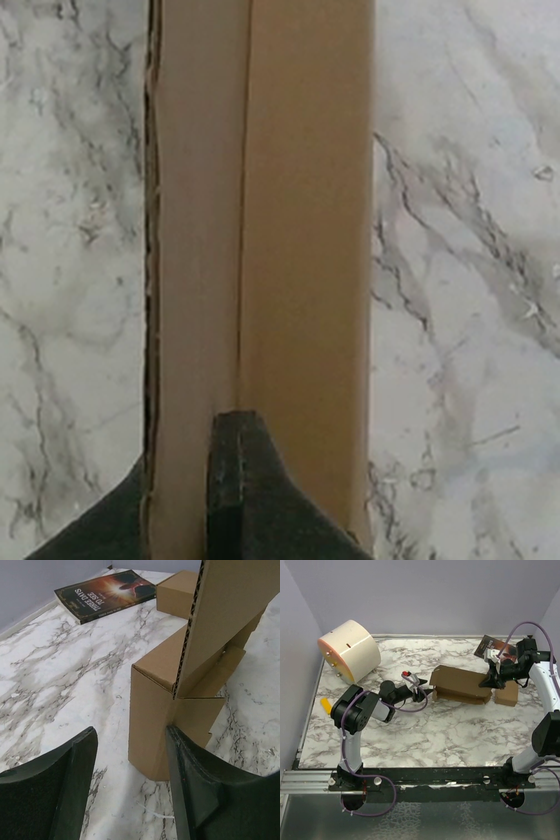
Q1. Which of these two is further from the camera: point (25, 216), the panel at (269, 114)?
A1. Point (25, 216)

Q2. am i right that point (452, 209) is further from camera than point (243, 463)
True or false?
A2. True

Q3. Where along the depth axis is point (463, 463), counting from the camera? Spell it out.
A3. Thirty-four centimetres

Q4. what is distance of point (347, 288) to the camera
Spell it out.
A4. Twenty-two centimetres

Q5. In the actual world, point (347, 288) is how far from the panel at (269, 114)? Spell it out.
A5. Five centimetres

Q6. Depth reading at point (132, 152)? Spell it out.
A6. Thirty-six centimetres

